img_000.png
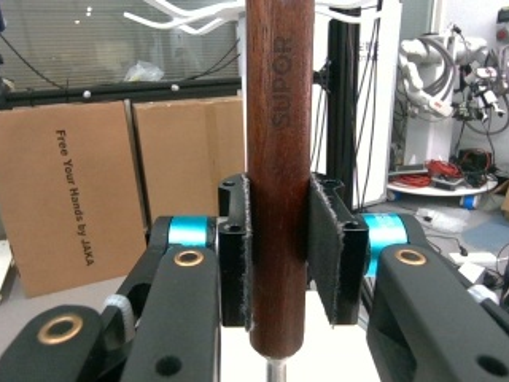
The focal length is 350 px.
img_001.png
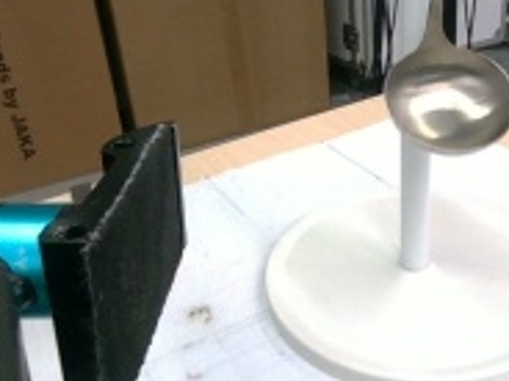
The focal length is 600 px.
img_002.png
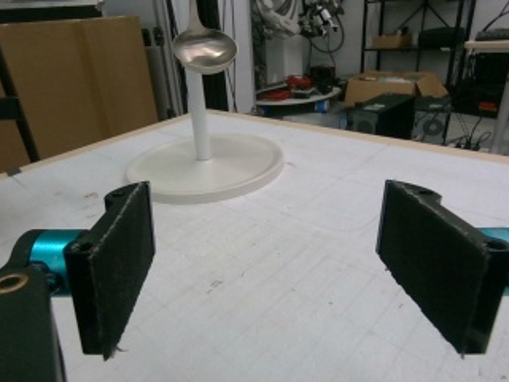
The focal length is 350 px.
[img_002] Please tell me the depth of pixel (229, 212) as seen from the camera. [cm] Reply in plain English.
36 centimetres.

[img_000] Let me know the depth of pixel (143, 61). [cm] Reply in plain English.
I'd say 242 centimetres.

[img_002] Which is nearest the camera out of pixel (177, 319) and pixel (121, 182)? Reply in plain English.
Pixel (177, 319) is in front.

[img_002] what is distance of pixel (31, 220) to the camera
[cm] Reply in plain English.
37 centimetres or so.

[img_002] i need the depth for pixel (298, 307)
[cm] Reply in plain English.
Somewhere near 24 centimetres.

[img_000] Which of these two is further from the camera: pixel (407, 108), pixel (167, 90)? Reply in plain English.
That would be pixel (407, 108).

